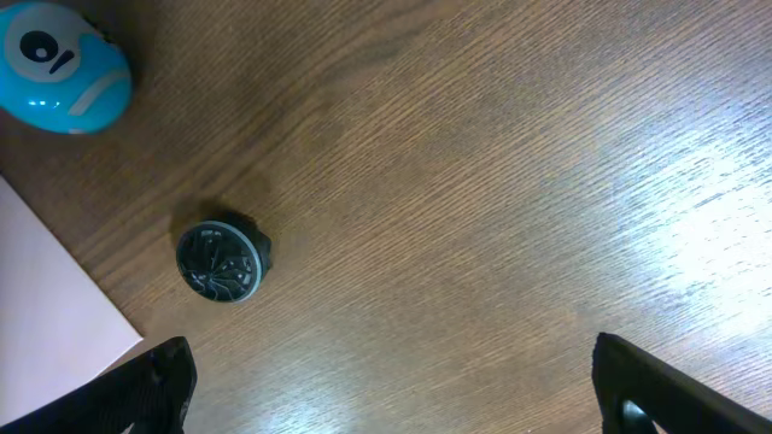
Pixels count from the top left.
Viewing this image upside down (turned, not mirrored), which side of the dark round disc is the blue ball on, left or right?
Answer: right
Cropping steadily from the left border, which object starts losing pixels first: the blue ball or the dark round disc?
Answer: the blue ball
